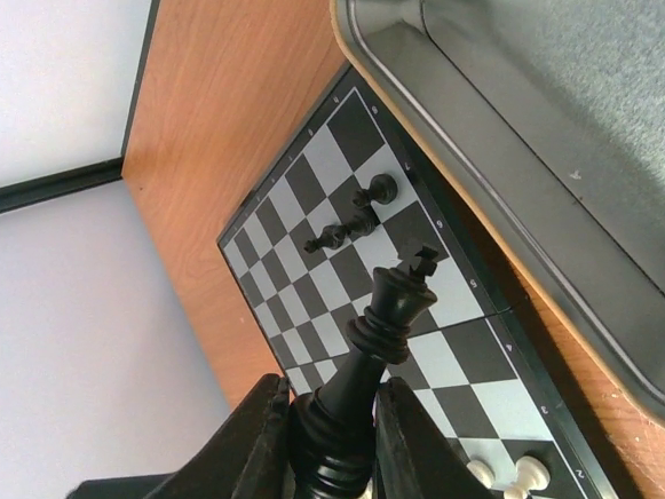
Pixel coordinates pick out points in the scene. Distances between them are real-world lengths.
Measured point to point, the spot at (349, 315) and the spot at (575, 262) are 17.2 cm apart.
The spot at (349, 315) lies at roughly 29.9 cm from the camera.
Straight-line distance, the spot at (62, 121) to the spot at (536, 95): 59.0 cm.
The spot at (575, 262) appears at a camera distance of 14.7 cm.
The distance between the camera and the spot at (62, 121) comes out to 56.5 cm.
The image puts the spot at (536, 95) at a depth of 16.9 cm.
